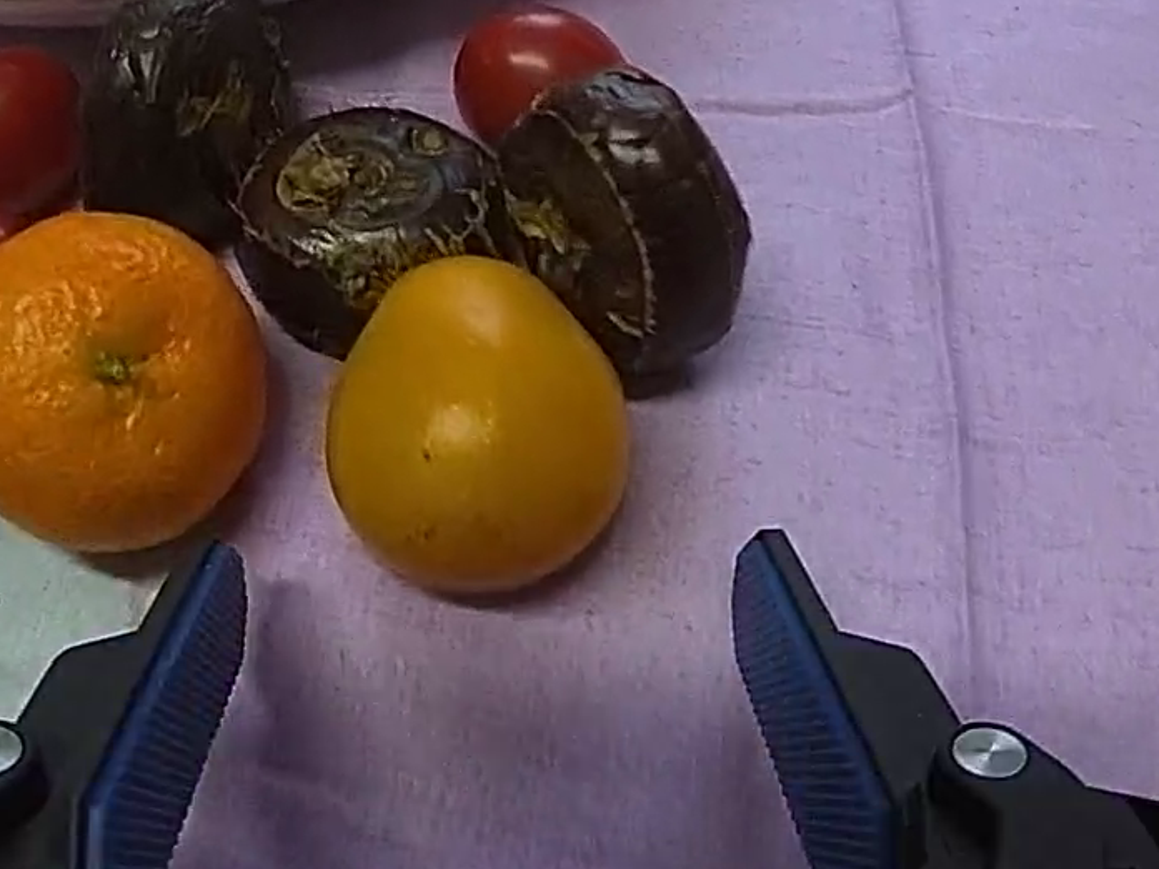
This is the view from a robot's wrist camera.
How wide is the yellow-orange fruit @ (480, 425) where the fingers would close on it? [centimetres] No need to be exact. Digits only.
4
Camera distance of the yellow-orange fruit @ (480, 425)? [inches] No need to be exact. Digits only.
4
